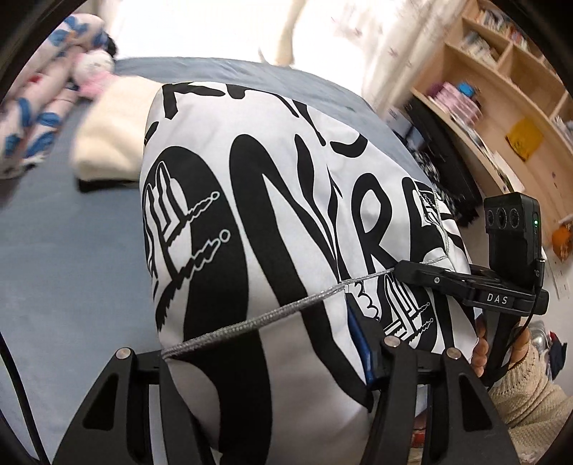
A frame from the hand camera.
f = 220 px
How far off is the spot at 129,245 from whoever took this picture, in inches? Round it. 11 inches.
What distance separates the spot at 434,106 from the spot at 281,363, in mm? 1340 millimetres.
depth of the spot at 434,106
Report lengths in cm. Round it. 81 centimetres.
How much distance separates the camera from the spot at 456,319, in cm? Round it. 15 centimetres.
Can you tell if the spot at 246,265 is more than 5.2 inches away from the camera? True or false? False.
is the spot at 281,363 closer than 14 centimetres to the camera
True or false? True.
